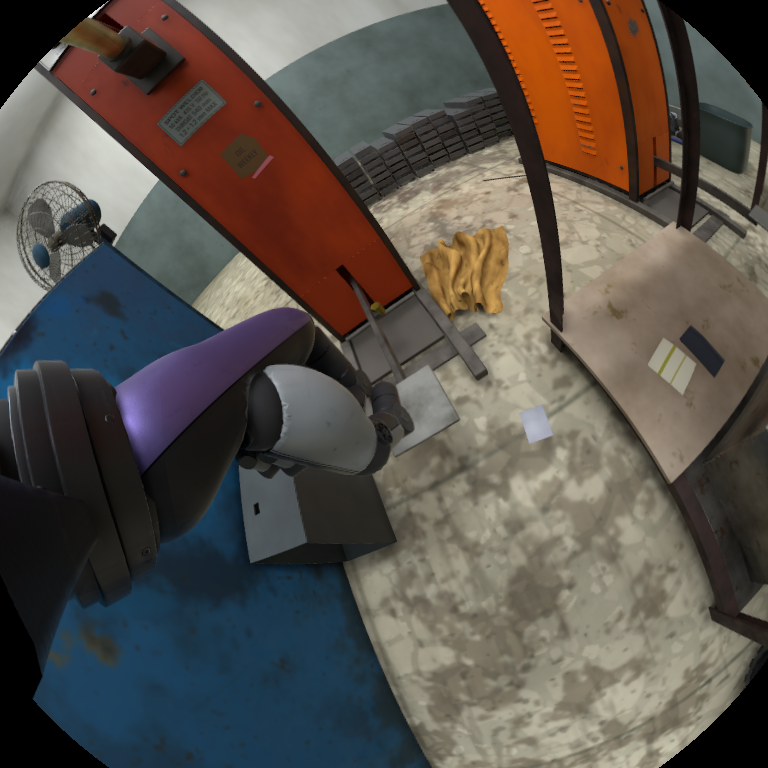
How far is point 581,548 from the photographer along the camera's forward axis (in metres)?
0.31

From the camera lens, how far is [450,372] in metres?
0.58

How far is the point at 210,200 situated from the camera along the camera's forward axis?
0.38 meters

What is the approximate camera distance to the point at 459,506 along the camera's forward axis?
17.55 inches

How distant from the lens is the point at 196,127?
267 mm

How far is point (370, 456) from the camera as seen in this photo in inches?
6.59

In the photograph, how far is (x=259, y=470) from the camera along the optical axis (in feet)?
0.70

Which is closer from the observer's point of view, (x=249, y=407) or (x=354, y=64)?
(x=249, y=407)

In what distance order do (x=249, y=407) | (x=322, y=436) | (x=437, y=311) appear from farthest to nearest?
(x=437, y=311), (x=322, y=436), (x=249, y=407)

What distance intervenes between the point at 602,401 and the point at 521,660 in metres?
0.46

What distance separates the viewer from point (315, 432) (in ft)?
0.44

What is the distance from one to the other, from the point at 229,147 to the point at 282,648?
79.6 cm

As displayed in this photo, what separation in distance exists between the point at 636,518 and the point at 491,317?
1.607 ft

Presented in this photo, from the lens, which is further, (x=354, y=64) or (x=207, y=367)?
(x=354, y=64)

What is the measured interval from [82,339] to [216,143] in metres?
0.39

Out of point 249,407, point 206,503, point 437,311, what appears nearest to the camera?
point 206,503

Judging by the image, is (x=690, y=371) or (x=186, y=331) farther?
(x=186, y=331)

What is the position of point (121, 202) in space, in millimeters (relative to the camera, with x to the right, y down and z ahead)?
(-2420, -1673, 1420)

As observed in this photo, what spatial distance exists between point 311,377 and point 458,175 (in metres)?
1.27

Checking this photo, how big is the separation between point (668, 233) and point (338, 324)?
86.2 centimetres

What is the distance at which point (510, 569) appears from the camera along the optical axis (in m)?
0.35

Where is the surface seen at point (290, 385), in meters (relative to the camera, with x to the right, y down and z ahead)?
(-0.043, 0.001, 0.127)

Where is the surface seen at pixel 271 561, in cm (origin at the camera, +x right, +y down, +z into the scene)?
(-17.0, 26.8, 34.8)
